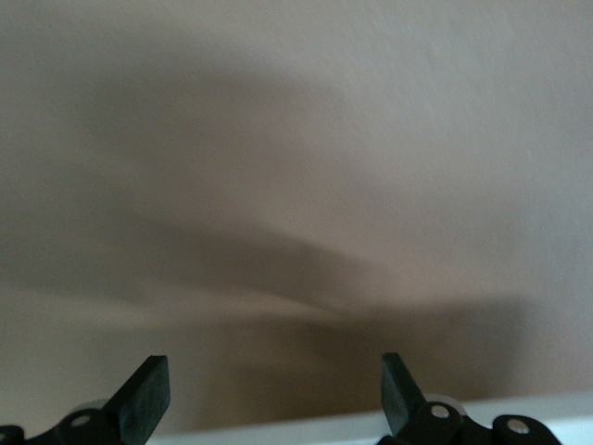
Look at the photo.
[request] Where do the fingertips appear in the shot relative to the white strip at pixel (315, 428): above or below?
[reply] above
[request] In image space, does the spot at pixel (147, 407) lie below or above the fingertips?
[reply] below
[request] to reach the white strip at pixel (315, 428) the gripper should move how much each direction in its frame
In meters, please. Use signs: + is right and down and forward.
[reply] [0.020, 0.063, 0.044]
